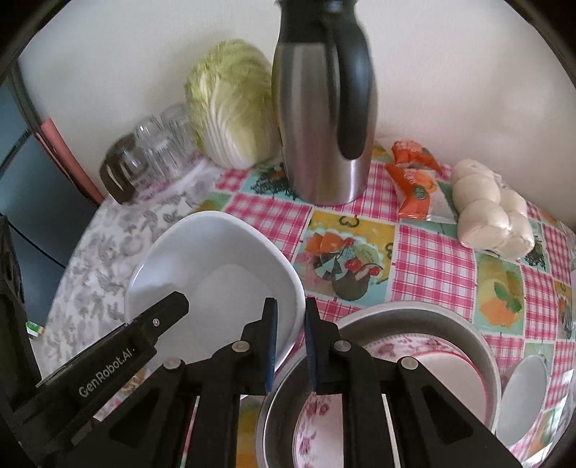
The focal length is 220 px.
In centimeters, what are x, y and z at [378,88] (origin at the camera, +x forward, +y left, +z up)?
(28.0, -15.6, 27.1)

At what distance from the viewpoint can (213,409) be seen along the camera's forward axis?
47 millimetres

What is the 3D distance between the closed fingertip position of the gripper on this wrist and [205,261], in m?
0.07

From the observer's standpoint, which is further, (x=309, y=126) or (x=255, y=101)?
(x=255, y=101)

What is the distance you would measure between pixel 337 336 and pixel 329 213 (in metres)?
0.23

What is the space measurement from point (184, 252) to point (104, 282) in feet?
0.96

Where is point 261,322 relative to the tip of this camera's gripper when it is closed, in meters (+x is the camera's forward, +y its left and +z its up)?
(-0.034, 0.013, 0.003)

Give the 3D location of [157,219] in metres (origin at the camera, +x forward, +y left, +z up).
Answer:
(0.334, 0.226, 0.047)

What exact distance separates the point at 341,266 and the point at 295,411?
0.16 meters

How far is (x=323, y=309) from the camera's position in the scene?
0.23 meters

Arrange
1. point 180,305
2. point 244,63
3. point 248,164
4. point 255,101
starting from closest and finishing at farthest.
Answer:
point 180,305 < point 244,63 < point 255,101 < point 248,164

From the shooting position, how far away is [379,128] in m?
0.35

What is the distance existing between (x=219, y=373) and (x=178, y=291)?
107mm

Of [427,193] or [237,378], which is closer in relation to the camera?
[237,378]

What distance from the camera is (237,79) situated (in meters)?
0.20

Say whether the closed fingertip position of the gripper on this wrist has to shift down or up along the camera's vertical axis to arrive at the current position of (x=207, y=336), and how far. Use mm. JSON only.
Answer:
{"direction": "down", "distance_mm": 32}

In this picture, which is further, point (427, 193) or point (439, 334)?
point (427, 193)

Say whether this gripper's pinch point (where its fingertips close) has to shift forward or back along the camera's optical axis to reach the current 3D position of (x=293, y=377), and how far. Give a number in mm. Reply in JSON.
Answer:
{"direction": "forward", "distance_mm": 22}

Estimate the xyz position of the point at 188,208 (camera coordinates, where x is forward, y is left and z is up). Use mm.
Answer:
(334, 164, 63)

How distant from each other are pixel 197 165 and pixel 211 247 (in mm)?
290

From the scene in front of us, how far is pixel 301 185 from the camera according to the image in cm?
28.9

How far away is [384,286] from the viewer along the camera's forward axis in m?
0.23

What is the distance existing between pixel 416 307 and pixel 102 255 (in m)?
0.50

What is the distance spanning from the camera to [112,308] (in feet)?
0.85

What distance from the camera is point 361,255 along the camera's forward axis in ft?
0.83

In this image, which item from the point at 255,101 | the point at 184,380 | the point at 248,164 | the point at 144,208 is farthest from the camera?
the point at 144,208

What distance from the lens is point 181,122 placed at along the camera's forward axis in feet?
1.10
